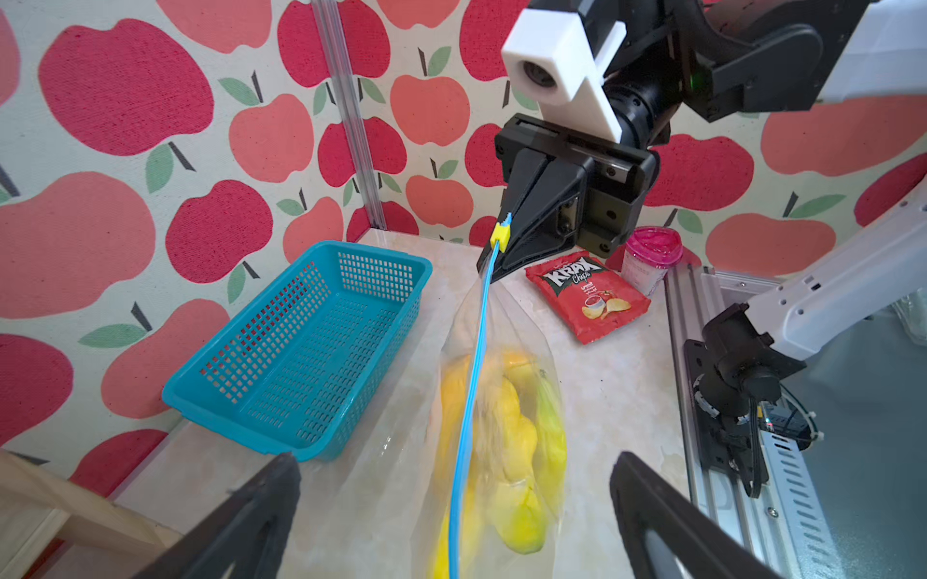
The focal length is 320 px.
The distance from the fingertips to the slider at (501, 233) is 122 mm.
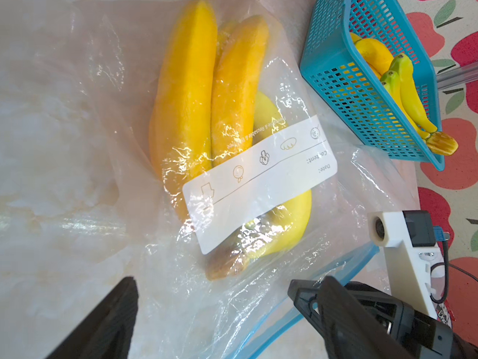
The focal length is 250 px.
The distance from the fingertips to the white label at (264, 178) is 95 mm.
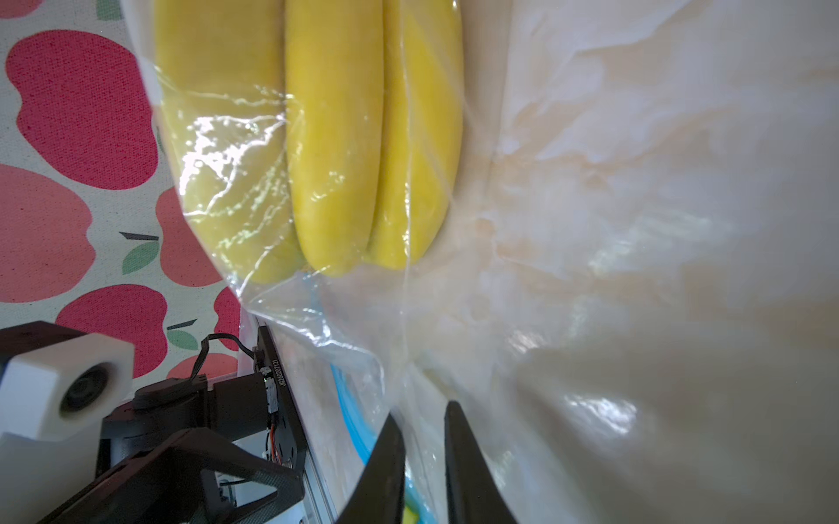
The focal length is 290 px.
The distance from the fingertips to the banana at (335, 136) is 89 mm.
